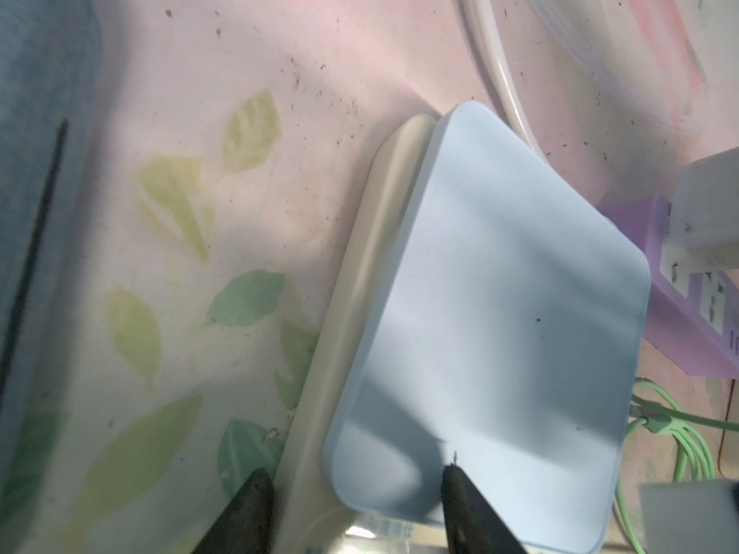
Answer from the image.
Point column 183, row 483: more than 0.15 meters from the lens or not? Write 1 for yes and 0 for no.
0
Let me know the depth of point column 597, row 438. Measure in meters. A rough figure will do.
0.13
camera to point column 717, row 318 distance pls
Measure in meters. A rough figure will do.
0.20
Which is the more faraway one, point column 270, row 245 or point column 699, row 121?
point column 699, row 121
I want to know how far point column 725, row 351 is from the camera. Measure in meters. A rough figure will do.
0.20
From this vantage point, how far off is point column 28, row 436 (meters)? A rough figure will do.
0.07
